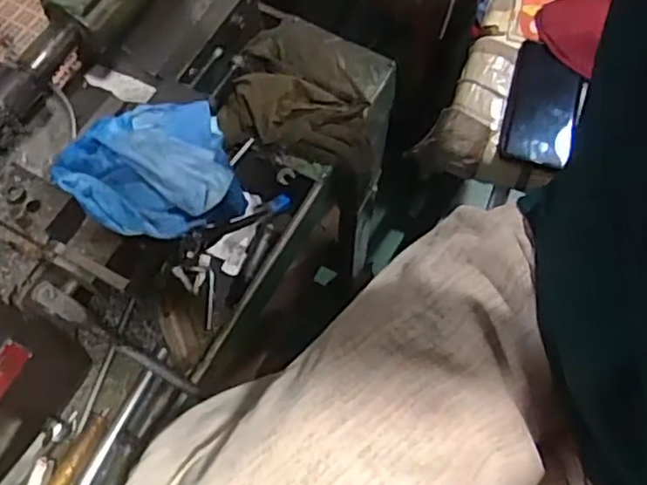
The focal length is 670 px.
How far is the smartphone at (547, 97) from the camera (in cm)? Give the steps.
Edges: (544, 44), (516, 161)
Physical span parallel to the image plane ≈ 13.2 cm
Apparent span = √((544 - 516)² + (161 - 44)²) = 120 px
Distance = focal length × physical span / apparent span = 670 × 13.2 / 120 = 73.7 cm
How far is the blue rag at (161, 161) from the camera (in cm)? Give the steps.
Edges: (53, 182), (218, 127)
Physical span parallel to the image plane ≈ 12.1 cm
Apparent span = √((218 - 53)² + (182 - 127)²) = 174 px
Distance = focal length × physical span / apparent span = 670 × 12.1 / 174 = 46.6 cm
